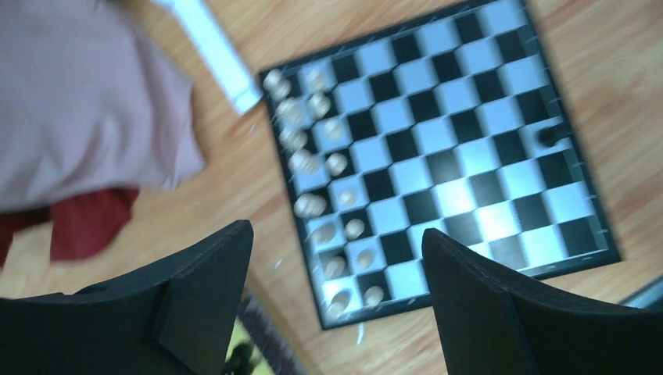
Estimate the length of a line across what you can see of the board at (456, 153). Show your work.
Physical span ≈ 27.8 cm
Edges: (289, 196), (570, 124)
Apparent span = √((570 - 289)² + (196 - 124)²) = 290 px
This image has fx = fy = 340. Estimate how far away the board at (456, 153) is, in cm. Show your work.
Distance = focal length × physical span / apparent span = 340 × 27.8 / 290 = 32.6 cm
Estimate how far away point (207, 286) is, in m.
0.100
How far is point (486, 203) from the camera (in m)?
0.316
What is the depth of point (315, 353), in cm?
34.6
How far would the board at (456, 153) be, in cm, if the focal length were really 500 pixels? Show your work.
Distance = focal length × physical span / apparent span = 500 × 27.8 / 290 = 47.9 cm
